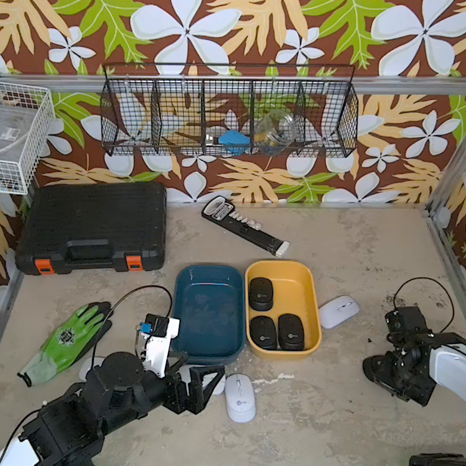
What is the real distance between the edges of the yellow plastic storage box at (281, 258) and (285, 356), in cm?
23.3
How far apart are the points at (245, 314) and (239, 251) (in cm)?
25.5
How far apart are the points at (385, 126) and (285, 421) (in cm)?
75.5
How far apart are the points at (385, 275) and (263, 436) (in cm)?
52.8
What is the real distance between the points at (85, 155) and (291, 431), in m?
0.856
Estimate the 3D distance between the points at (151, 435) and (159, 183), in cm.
66.6
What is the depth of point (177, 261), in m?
1.097
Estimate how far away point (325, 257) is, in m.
1.114
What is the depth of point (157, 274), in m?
1.072
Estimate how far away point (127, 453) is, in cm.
81.1
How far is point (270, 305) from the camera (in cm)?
99.8
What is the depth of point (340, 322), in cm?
97.5
